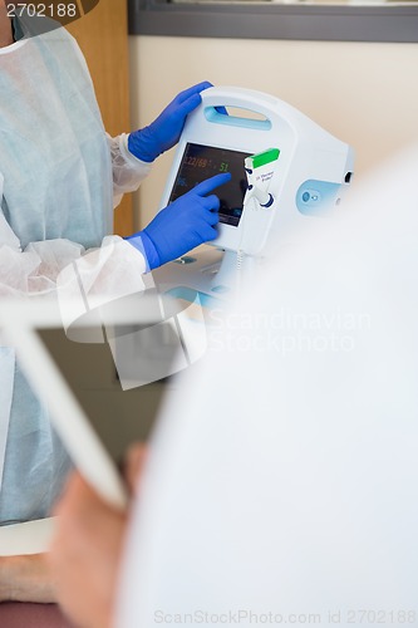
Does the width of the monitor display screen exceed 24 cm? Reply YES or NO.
NO
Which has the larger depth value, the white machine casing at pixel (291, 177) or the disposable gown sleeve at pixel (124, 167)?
the disposable gown sleeve
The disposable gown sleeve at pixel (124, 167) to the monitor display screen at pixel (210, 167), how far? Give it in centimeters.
27 cm
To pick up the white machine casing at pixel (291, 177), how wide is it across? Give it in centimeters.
26 cm
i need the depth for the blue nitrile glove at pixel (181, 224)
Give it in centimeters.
153 cm
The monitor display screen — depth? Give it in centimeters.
159 cm
